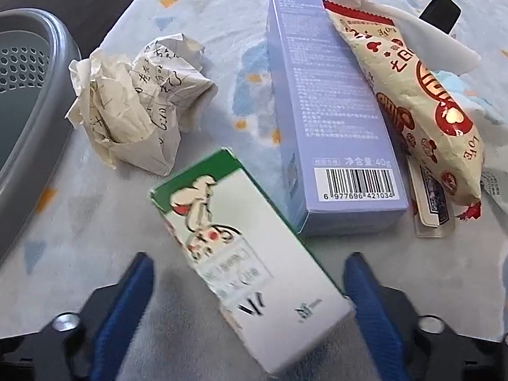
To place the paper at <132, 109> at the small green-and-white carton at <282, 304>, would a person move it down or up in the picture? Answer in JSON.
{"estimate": "down"}
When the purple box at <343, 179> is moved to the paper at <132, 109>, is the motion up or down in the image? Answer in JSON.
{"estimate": "up"}
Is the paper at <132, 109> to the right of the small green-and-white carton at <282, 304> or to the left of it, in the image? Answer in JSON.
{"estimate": "left"}
